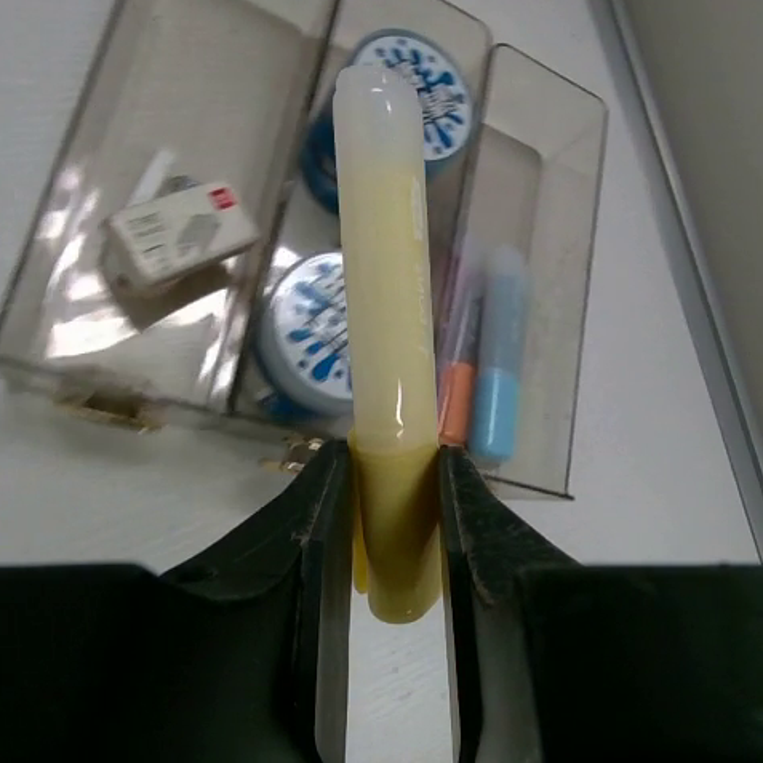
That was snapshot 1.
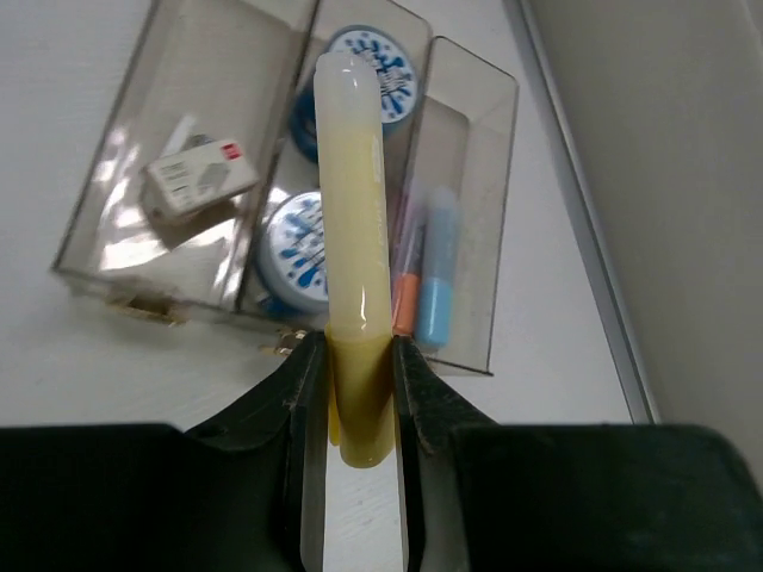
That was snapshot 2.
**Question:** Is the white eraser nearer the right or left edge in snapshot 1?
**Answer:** left

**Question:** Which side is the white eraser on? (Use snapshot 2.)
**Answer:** left

